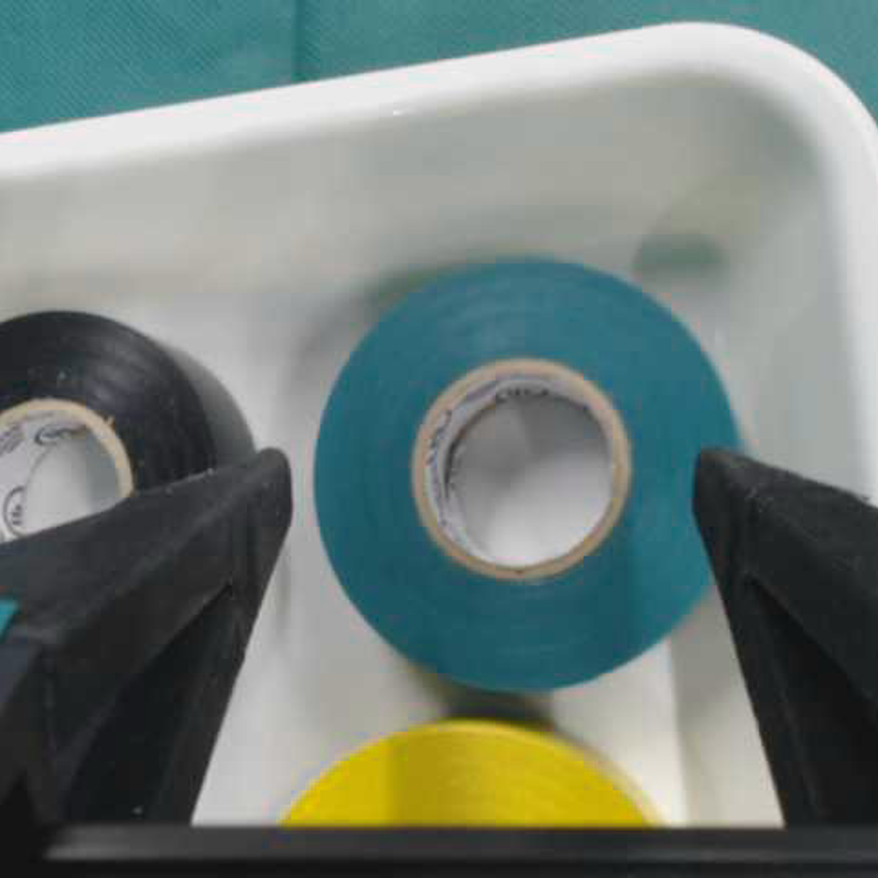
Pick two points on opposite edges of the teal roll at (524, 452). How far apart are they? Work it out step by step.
True size ≈ 6.9 cm
Edge pixels: (479, 684), (562, 264)
Apparent size = √((562 − 479)² + (684 − 264)²) = 428 px
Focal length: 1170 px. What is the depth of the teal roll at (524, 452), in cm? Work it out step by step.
Distance = focal length × true size ÷ apparent size = 1170 × 6.9 ÷ 428 = 18.9 cm
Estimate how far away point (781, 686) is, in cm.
13.3
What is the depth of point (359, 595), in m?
0.191
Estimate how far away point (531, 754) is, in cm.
17.9
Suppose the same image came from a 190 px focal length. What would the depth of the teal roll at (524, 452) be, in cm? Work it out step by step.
Distance = focal length × true size ÷ apparent size = 190 × 6.9 ÷ 428 = 3.1 cm
